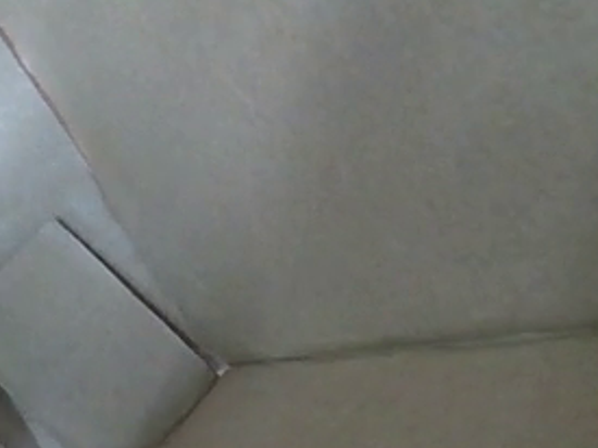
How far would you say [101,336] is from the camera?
15.9 cm

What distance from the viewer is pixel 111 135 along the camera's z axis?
0.489 feet

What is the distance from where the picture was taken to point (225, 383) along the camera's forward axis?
15.8cm

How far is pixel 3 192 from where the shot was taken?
0.159 metres

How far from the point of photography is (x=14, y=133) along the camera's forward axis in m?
0.158

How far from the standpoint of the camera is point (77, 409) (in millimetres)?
159

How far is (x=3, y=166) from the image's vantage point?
6.24 inches

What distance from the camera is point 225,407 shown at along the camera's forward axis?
0.152 metres

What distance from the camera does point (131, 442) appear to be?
0.521ft
